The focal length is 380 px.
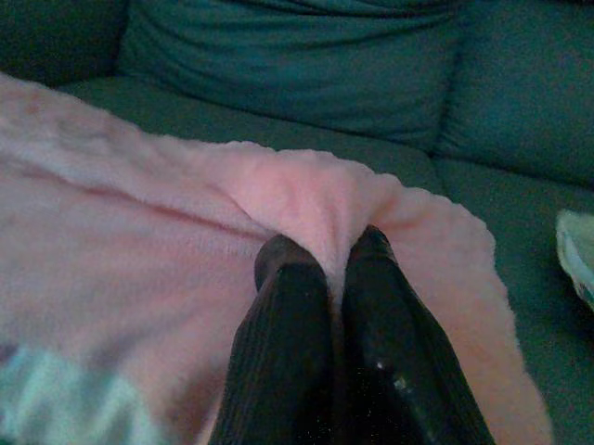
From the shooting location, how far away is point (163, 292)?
0.308 feet

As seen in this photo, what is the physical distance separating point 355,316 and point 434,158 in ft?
1.674

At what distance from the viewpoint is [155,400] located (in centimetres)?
7.7

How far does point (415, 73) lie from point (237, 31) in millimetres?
242

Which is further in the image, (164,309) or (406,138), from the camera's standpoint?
(406,138)

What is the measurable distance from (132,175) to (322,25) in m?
0.428

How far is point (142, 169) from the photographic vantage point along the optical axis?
0.413ft

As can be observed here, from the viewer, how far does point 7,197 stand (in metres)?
0.116

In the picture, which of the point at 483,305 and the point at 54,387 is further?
the point at 483,305

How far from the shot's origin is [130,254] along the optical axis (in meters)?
0.101

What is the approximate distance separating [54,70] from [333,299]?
551 mm

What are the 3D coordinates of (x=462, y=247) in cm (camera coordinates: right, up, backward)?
(6.0, -1.1, -13.6)

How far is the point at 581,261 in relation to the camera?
289 mm

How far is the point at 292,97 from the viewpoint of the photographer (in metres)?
0.508

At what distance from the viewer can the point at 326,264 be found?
7.5cm

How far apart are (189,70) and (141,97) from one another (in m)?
0.074

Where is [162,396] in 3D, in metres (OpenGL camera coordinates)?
(-0.028, -0.037, -0.077)

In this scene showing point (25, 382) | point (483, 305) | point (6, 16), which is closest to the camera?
point (25, 382)

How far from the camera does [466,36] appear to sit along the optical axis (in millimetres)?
499

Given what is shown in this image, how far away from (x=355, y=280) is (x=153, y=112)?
44.7 cm

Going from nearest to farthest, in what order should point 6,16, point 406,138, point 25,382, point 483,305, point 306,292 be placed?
1. point 306,292
2. point 25,382
3. point 483,305
4. point 6,16
5. point 406,138

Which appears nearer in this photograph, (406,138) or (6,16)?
(6,16)

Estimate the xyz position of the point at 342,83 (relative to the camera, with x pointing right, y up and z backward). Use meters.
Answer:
(0.061, 0.181, -0.500)
